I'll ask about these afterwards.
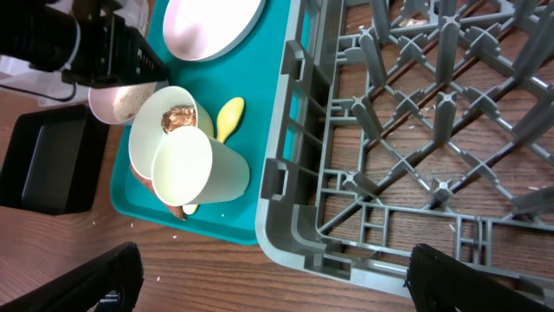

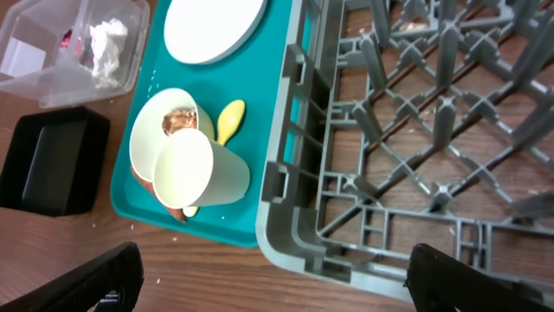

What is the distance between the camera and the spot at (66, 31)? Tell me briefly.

About 62.8 centimetres.

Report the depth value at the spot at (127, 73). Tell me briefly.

It's 48.8 centimetres away.

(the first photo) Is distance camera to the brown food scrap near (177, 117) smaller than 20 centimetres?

no

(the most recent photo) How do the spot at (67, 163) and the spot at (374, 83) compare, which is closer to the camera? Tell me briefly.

Pretty sure it's the spot at (374, 83).

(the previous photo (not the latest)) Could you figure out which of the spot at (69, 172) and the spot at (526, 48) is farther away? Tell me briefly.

The more distant is the spot at (69, 172).

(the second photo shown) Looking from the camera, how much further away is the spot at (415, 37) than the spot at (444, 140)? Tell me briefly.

Around 4.8 centimetres, I think.

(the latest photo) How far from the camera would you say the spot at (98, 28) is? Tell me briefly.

Roughly 45.1 centimetres.

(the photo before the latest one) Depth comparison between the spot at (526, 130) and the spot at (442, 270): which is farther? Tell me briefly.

It would be the spot at (526, 130).

